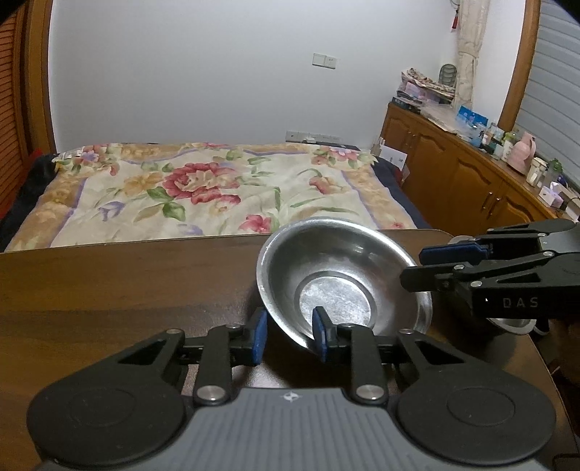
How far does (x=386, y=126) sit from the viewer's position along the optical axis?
6.081 feet

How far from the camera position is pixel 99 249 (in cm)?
21.1

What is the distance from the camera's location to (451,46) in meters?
1.387

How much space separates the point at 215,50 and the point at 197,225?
1.364m

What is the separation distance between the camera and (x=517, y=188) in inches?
35.46

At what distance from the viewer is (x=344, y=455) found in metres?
0.041

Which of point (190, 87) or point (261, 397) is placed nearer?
point (261, 397)

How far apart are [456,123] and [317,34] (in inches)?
41.96

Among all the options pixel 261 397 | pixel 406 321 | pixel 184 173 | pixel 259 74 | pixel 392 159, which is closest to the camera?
pixel 261 397

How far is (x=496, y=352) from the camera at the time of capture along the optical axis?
0.665 feet

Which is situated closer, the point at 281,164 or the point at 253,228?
the point at 253,228

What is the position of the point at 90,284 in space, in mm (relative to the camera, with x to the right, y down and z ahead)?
(-173, 28, 182)

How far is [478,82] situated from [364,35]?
34.55 inches

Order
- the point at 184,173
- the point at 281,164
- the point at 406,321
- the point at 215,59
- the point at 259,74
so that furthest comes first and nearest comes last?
the point at 259,74, the point at 215,59, the point at 281,164, the point at 184,173, the point at 406,321

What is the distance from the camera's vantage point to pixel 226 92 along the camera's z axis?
1.511 metres

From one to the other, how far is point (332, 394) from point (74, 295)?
8.72 inches

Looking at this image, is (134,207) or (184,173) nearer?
(134,207)

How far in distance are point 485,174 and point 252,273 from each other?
4.542 ft

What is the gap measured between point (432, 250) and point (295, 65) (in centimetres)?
177.7

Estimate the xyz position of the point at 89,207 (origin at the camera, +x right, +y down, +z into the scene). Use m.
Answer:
(-0.620, -0.133, 0.645)

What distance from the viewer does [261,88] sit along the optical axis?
60.86 inches

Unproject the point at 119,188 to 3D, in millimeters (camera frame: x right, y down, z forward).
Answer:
(-574, -209, 741)

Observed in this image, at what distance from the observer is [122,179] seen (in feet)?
2.543
